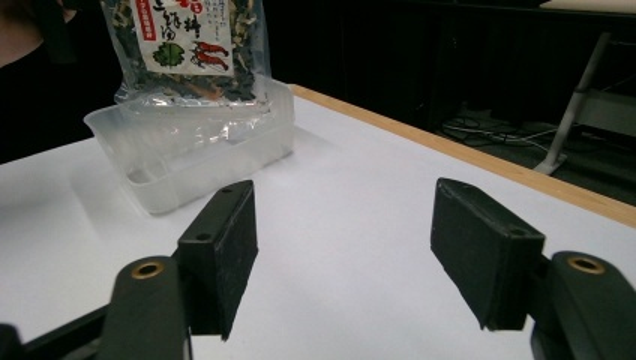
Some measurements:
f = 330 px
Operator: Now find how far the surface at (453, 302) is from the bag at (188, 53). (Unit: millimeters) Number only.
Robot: 371
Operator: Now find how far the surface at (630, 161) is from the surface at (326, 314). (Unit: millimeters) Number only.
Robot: 2038
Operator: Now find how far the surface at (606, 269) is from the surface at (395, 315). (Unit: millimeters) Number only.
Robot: 218
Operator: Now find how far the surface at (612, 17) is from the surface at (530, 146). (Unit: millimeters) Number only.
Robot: 1101
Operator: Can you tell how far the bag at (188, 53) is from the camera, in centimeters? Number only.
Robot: 36.9
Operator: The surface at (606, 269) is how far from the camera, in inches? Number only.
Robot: 2.5
